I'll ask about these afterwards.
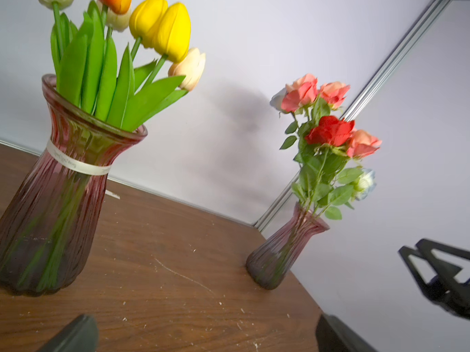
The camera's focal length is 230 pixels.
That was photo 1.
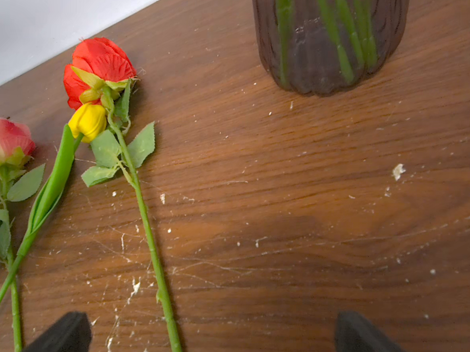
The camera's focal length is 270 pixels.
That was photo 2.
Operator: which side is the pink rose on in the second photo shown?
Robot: left
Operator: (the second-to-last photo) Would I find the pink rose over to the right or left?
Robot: right
